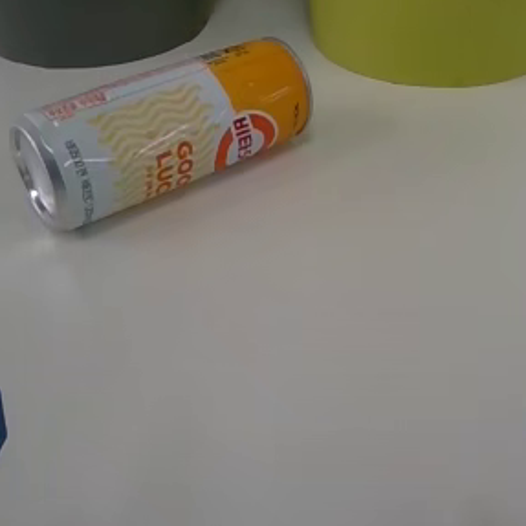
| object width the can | 5.4 cm. |
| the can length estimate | 14.0 cm. |
